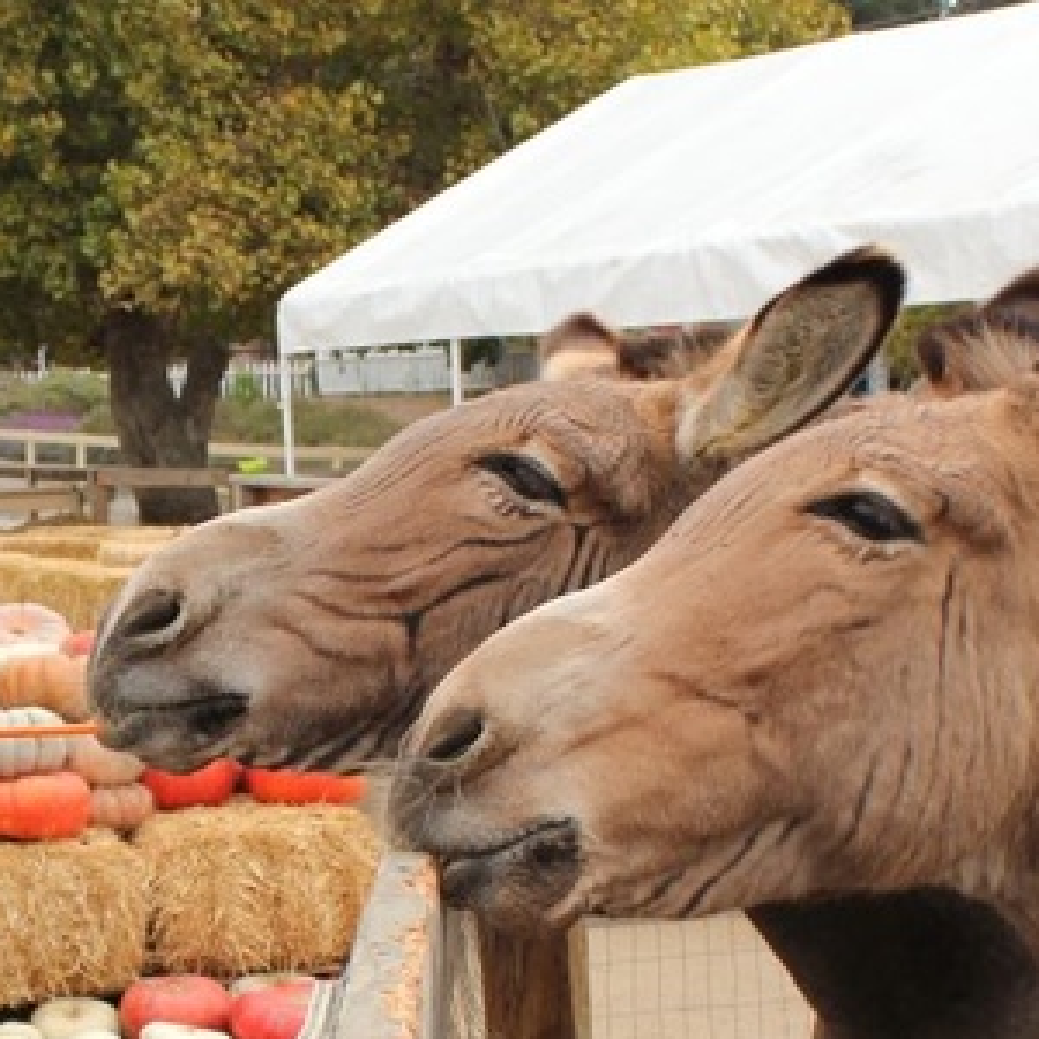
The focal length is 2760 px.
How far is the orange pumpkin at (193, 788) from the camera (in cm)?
1074.2
